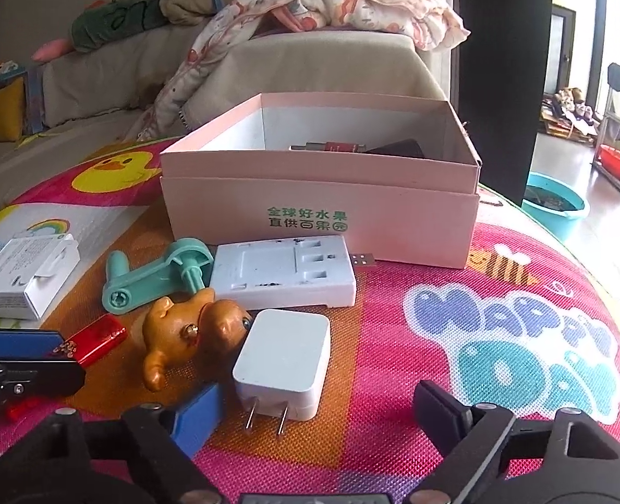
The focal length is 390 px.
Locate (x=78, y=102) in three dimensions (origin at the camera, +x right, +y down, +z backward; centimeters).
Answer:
(-83.9, -57.0, -117.3)

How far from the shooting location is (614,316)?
0.215 metres

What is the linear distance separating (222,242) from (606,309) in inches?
10.98

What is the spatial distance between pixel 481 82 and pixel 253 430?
97.5cm

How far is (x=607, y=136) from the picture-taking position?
2.005m

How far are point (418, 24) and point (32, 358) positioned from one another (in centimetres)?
61.2

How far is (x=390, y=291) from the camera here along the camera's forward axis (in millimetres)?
214

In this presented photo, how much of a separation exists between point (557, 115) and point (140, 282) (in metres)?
3.310

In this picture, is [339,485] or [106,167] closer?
[339,485]

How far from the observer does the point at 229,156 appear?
22.4cm

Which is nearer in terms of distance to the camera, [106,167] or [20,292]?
[20,292]

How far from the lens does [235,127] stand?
13.24 inches

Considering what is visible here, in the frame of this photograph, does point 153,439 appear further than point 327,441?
No

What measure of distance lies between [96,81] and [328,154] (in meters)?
1.312

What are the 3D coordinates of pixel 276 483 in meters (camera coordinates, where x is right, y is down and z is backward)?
(-0.013, 0.084, -0.124)

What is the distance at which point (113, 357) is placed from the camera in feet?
0.584

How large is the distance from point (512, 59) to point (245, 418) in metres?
1.012

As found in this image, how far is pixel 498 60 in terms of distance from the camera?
80.3 centimetres

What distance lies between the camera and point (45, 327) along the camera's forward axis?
0.198 m

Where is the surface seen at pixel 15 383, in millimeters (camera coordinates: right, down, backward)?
(-126, 51, -123)

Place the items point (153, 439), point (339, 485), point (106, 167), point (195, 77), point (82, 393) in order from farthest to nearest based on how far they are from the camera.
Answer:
1. point (195, 77)
2. point (106, 167)
3. point (82, 393)
4. point (339, 485)
5. point (153, 439)

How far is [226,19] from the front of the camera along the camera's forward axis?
544 mm

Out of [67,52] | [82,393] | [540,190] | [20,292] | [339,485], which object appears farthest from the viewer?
[540,190]
